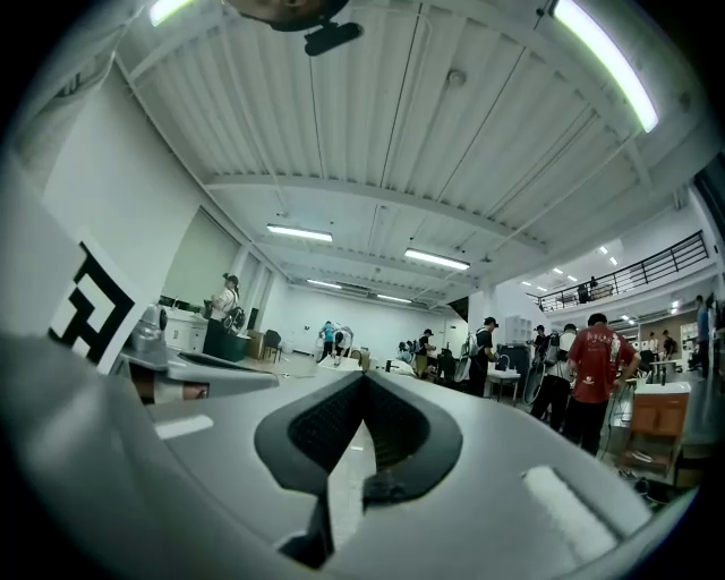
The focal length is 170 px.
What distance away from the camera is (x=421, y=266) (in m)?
4.06

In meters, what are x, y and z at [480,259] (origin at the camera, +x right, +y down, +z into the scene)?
(2.346, -0.562, 3.103)

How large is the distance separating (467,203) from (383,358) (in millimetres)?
4450

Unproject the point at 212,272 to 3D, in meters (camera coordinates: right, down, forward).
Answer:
(-3.221, -0.310, 2.836)

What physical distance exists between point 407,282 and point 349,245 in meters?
2.11

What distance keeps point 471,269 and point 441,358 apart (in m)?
2.27

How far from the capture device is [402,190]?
202.9cm

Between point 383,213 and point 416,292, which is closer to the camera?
point 383,213

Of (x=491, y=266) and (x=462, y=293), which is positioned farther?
(x=462, y=293)

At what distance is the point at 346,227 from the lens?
3.02 metres

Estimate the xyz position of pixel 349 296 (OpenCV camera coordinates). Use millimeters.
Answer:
(-523, 273, 5132)

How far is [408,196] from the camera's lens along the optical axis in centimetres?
203.8

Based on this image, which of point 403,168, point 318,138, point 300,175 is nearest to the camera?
point 318,138

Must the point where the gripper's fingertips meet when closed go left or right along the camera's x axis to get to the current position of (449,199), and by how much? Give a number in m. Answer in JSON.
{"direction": "right", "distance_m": 1.102}

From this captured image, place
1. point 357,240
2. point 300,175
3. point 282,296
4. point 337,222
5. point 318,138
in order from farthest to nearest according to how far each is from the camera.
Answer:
1. point 282,296
2. point 357,240
3. point 337,222
4. point 300,175
5. point 318,138

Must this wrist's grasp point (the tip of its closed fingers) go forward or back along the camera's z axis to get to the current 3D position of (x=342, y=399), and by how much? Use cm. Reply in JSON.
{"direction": "back", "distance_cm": 2.2}

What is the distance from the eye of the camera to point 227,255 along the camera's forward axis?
3.19 meters

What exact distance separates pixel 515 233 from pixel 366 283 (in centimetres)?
380.2

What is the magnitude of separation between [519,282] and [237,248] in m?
7.16

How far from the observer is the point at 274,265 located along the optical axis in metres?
4.91

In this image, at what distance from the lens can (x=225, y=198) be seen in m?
2.45

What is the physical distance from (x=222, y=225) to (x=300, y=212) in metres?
1.80

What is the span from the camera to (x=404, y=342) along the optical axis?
4935mm

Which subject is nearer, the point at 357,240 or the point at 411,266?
the point at 357,240

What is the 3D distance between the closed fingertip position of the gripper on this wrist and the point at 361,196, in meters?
2.24

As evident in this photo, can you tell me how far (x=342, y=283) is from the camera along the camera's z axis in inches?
200.07

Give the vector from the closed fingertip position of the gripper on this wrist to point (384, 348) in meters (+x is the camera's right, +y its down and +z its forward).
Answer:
(0.540, 1.774, 4.797)
